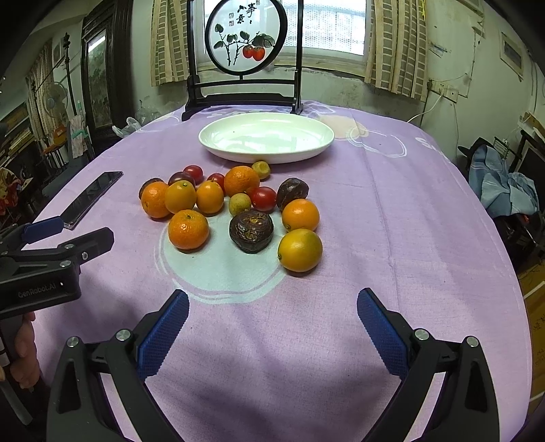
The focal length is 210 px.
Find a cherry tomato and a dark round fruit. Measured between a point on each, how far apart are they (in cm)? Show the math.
Cherry tomato: at (264, 197), depth: about 23.5 cm
Dark round fruit: at (250, 229), depth: about 19.8 cm
Difference in the image plane: about 3.8 cm
Depth difference = 23.5 - 19.8 = 3.7 cm
Straight-line distance = sqrt(difference in the image plane^2 + depth difference^2) = sqrt(3.8^2 + 3.7^2) = 5.3 cm
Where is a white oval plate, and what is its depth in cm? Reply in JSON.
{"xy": [271, 137], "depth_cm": 40.4}
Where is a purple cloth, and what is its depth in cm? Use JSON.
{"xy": [273, 355], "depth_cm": 13.7}
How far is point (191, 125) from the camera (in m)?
0.479
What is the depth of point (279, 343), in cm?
14.4
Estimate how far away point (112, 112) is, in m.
1.040
